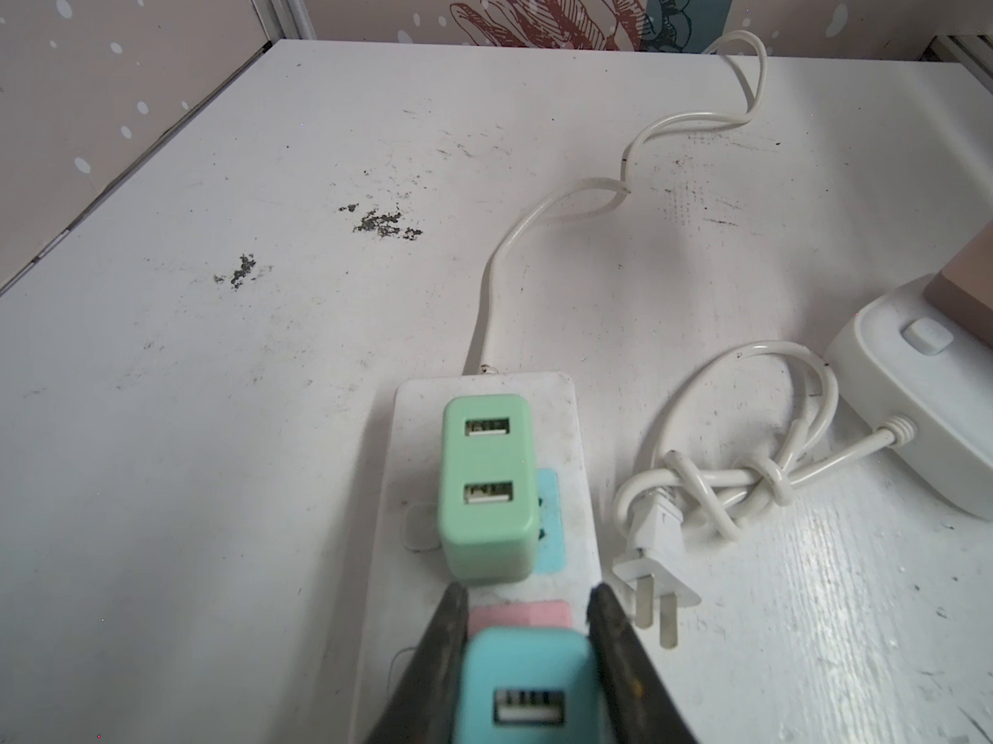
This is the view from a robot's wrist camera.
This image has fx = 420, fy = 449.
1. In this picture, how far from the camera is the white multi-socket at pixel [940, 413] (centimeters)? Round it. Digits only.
17
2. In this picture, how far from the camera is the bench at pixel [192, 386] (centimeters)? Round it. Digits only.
22
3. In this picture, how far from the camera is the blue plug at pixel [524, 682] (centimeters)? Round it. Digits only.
7
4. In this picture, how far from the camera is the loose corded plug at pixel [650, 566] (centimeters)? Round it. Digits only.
14
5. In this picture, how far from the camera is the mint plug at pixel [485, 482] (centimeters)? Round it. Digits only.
11
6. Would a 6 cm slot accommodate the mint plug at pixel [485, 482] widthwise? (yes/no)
yes
